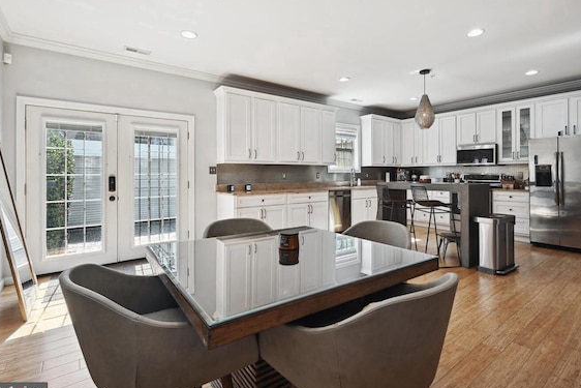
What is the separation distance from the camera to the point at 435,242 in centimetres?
517

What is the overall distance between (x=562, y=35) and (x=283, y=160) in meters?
3.81

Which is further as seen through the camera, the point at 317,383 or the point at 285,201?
the point at 285,201

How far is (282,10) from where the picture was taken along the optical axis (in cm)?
285

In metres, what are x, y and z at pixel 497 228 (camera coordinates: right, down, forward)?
(2.40, 0.39, 3.53)

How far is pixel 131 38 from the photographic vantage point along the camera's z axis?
3487 mm

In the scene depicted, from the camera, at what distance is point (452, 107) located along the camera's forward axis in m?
6.40

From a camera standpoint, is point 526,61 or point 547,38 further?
point 526,61

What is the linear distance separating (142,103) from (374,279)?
4.01m

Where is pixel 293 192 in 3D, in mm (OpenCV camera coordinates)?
(49, -19, 4889)

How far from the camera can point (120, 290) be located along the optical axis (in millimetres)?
1576

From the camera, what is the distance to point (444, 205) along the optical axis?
3.82 m

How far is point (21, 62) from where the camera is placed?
11.6 feet

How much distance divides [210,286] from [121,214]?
3.40 metres

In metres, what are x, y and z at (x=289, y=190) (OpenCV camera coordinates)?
(0.00, -0.05, 4.88)

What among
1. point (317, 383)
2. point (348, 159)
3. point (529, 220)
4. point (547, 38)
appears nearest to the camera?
point (317, 383)

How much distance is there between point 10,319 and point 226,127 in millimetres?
3038

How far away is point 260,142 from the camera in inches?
193

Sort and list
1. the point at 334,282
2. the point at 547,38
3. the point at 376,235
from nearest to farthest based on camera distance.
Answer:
the point at 334,282
the point at 376,235
the point at 547,38

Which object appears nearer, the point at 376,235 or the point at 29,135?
the point at 376,235

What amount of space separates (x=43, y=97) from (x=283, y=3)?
9.50 feet

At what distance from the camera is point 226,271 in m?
1.47

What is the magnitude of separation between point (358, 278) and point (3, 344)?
2.56 meters
